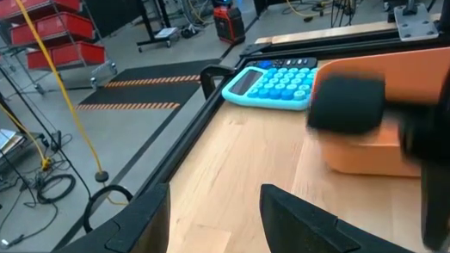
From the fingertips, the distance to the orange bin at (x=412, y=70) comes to 34.2 cm.
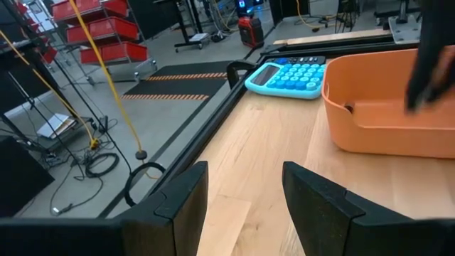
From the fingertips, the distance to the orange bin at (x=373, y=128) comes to 20.9 cm.
